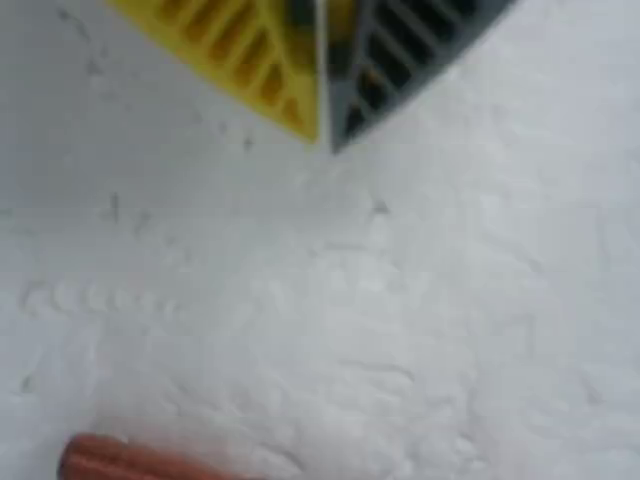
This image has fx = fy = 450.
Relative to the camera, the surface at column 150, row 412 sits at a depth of 0.14 meters.
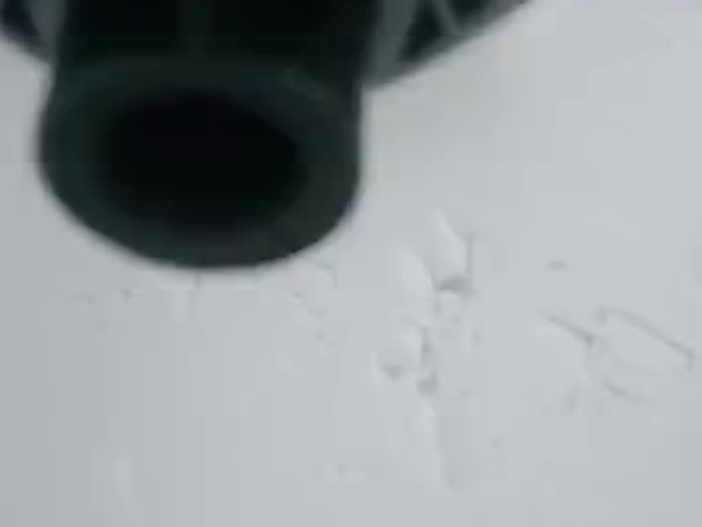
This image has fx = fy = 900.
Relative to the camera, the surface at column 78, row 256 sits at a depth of 0.25 meters.
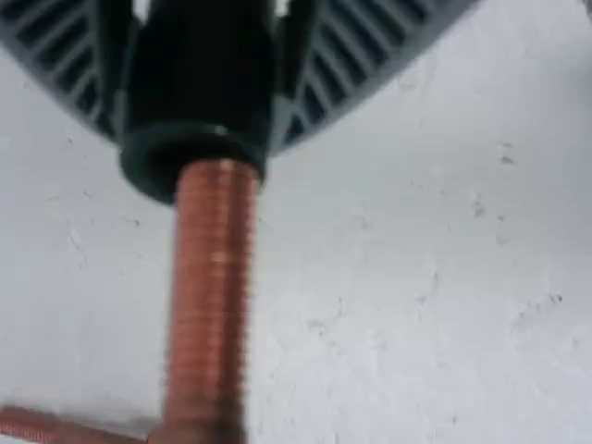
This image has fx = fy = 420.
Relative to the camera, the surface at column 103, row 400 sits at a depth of 0.21 meters.
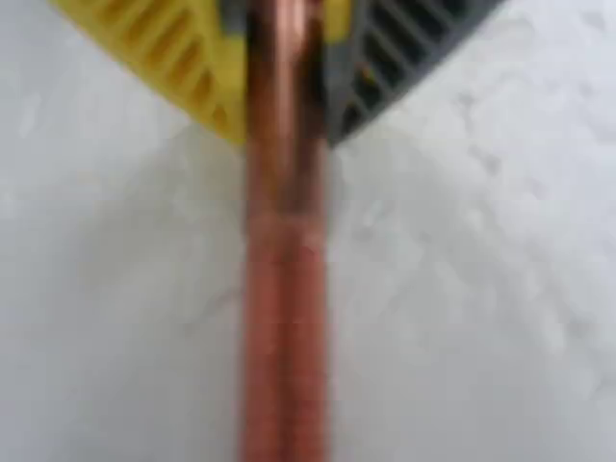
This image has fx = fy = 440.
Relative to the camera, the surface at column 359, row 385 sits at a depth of 0.13 meters.
